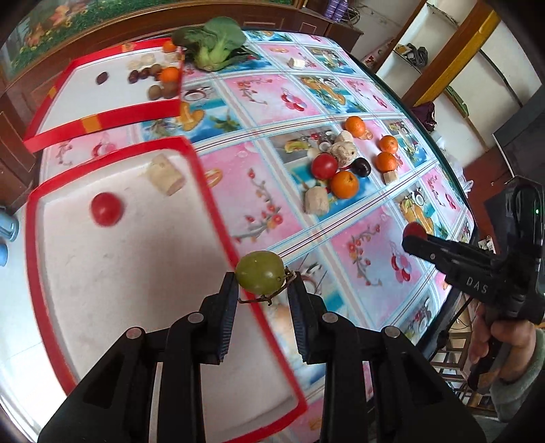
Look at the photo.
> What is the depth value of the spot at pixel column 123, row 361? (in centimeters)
Estimated at 5.2 cm.
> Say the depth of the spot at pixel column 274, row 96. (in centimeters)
Estimated at 29.6 cm.
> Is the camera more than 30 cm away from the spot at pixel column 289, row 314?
no
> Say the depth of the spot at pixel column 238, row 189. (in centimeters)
Approximately 22.3 cm.
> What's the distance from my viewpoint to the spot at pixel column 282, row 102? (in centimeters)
Somewhere near 29.4 cm.
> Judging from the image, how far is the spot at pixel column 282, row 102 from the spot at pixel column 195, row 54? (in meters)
~0.179 m
